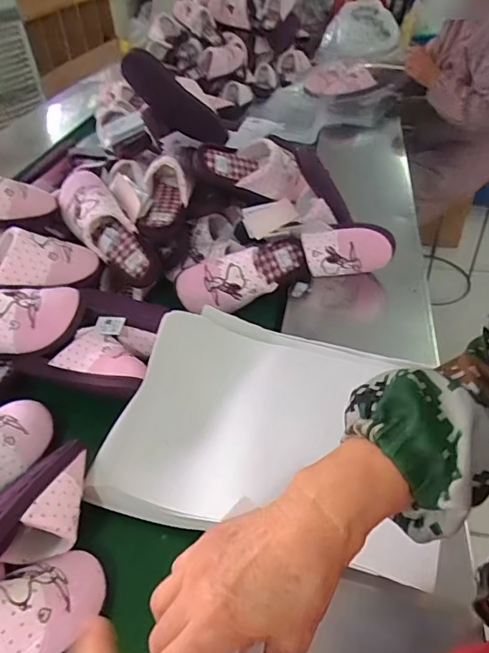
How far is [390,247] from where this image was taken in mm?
798

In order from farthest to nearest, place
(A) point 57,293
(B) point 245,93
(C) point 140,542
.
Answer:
(B) point 245,93
(A) point 57,293
(C) point 140,542

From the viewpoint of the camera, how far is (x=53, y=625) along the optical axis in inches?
17.04

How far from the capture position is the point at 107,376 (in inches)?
24.58

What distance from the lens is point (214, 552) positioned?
0.27 meters

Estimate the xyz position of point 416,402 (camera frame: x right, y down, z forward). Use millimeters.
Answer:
(104, 46, 288)

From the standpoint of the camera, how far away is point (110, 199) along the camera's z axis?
81.2 centimetres

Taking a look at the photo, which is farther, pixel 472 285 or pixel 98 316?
pixel 472 285

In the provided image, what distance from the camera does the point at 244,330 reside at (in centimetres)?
71.0

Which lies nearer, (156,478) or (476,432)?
(476,432)

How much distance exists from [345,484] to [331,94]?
1371 mm

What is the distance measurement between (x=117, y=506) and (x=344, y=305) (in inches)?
21.04

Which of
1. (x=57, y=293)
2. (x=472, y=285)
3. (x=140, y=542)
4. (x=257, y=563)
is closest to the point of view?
(x=257, y=563)

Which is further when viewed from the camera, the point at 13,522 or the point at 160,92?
the point at 160,92

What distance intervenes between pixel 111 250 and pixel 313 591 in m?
0.69

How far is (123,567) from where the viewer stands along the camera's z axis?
0.54 meters

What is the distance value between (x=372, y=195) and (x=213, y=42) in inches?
29.98

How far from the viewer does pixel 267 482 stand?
0.57m

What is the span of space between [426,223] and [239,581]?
1798mm

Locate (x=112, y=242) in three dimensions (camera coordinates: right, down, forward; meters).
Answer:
(-0.228, -0.144, 0.825)

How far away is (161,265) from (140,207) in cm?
10.7

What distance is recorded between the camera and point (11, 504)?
17.71 inches

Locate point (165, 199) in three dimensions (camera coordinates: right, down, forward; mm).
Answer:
(-151, -243, 915)
